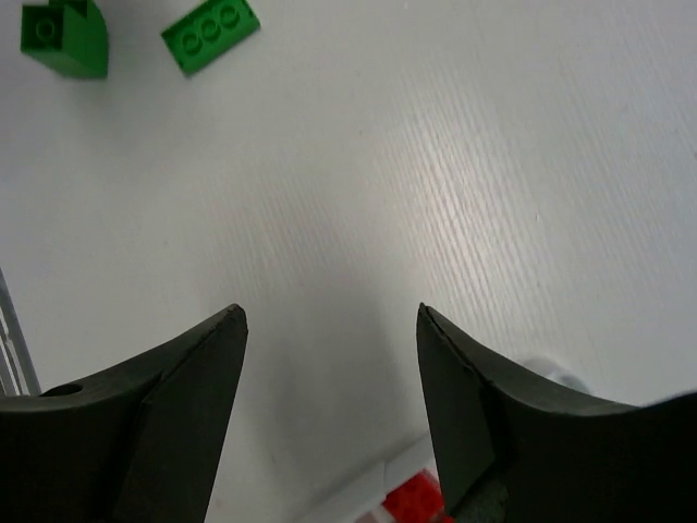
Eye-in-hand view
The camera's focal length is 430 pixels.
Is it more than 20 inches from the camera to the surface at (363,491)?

No

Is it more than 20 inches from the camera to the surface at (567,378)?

No

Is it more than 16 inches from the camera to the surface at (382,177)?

No

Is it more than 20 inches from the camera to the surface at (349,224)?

No

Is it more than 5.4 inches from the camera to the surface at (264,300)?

Yes

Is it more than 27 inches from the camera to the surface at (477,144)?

No

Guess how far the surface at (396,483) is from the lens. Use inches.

9.8 inches

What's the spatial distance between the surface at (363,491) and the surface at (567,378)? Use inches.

5.8 inches

